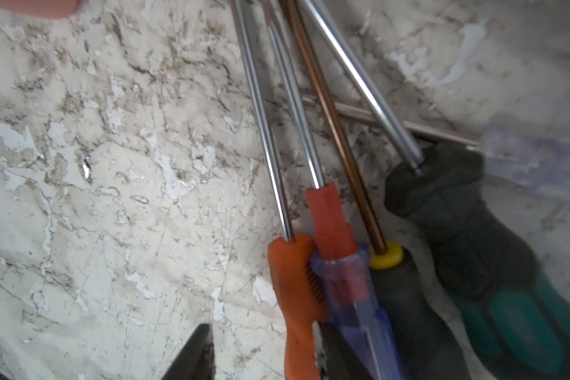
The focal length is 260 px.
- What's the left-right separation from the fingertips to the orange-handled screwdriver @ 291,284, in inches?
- right by 0.5 in
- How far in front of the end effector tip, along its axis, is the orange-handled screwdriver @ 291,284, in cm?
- approximately 1.0 cm
